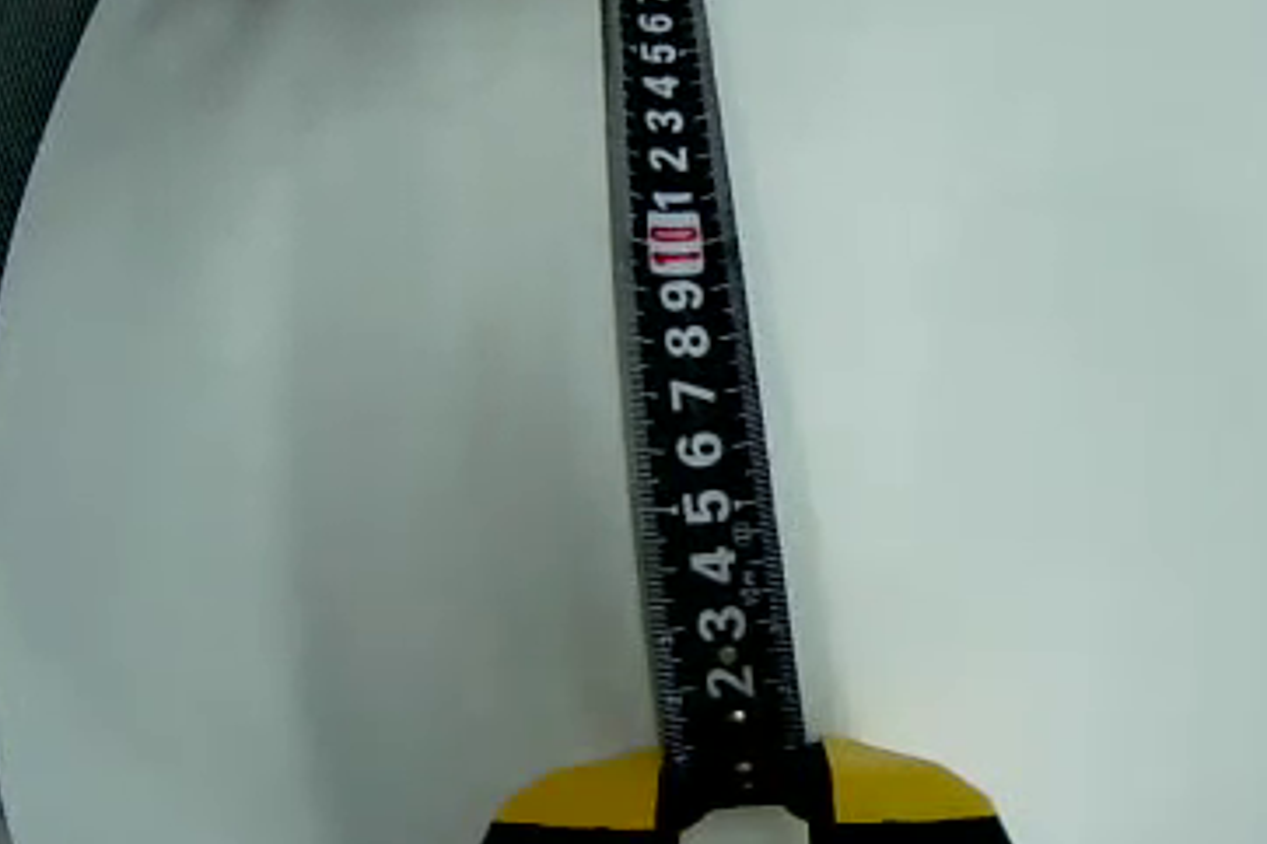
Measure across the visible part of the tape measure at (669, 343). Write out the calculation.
Physical size ≈ 2.3 cm
Edge pixels: (619, 350), (748, 333)
Size in the image = √((748 - 619)² + (350 - 333)²) = 130 px
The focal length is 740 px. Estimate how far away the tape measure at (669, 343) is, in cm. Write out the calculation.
Distance from the camera = focal length · physical size / size in the image = 740 · 2.3 / 130 = 13.1 cm
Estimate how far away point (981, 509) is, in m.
0.136
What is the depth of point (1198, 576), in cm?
13.0
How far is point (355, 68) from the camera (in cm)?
17.3
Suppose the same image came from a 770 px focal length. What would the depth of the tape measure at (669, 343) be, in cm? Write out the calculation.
Distance from the camera = focal length · physical size / size in the image = 770 · 2.3 / 130 = 13.6 cm
